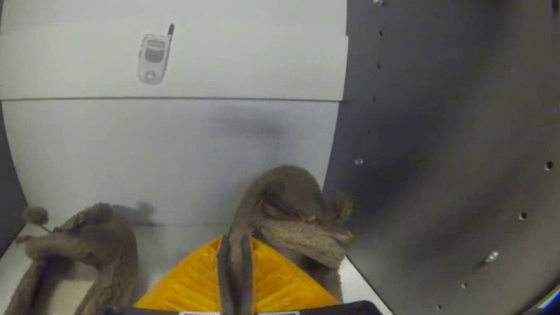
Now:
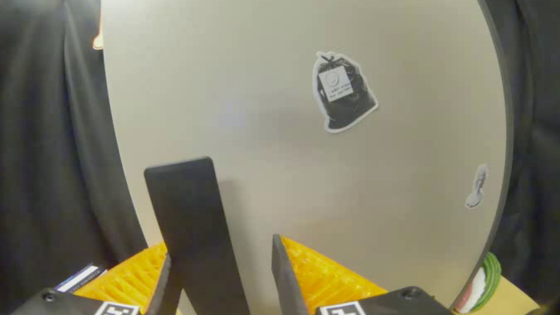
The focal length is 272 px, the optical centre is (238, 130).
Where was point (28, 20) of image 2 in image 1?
out of view
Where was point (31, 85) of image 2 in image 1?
out of view
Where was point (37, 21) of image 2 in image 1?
out of view
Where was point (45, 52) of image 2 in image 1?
out of view
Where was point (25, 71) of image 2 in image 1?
out of view
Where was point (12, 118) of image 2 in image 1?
out of view
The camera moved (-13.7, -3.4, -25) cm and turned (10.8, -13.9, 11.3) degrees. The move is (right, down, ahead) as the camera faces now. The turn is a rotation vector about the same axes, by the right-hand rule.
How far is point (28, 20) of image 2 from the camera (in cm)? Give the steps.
Match in image 1: out of view, so can't triangulate
Depth ≈ 58.3 cm
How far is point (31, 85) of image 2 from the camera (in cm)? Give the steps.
Match in image 1: out of view, so can't triangulate
Depth ≈ 60.2 cm
